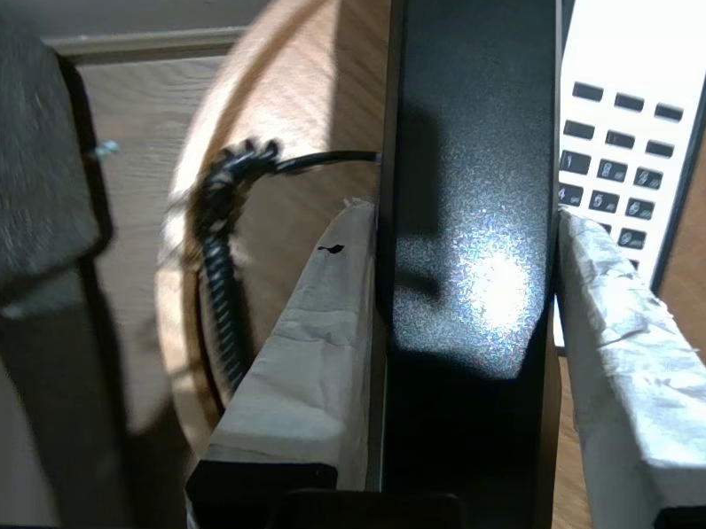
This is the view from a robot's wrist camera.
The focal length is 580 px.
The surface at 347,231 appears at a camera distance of 9.9 centimetres.
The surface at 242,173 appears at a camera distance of 29.0 centimetres.
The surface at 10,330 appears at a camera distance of 58.1 centimetres.
